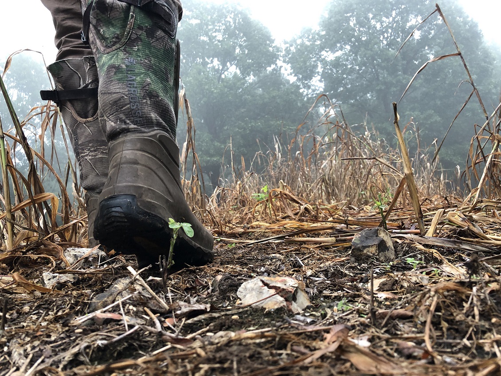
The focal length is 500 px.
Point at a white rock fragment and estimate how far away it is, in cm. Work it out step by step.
Location: (274, 293)
Endpoints: (238, 290), (307, 297)
Size in the image = √((307 − 238)² + (297 − 290)²) = 69 px
Real size ≈ 9.6 cm
Depth = focal length × real size ÷ size in the image = 500 × 9.6 ÷ 69 = 69.6 cm
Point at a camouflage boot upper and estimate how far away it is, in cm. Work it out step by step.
Location: (84, 128)
Endpoints: (72, 59), (97, 243)
Size in the image = √((97 − 72)² + (243 − 59)²) = 186 px
Real size ≈ 41.9 cm
Depth = focal length × real size ÷ size in the image = 500 × 41.9 ÷ 186 = 112.6 cm
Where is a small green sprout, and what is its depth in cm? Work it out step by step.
Location: (174, 237)
Endpoints: (167, 272), (182, 222)
Size in the image = √((182 − 167)² + (272 − 222)²) = 52 px
Real size ≈ 8.4 cm
Depth = focal length × real size ÷ size in the image = 500 × 8.4 ÷ 52 = 80.8 cm
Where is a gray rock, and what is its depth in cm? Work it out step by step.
Location: (88, 259)
Endpoints: (64, 255), (107, 259)
Size in the image = √((107 − 64)² + (259 − 255)²) = 43 px
Real size ≈ 8.3 cm
Depth = focal length × real size ÷ size in the image = 500 × 8.3 ÷ 43 = 96.5 cm
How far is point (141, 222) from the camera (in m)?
0.793
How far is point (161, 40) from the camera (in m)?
0.964
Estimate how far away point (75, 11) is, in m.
1.249
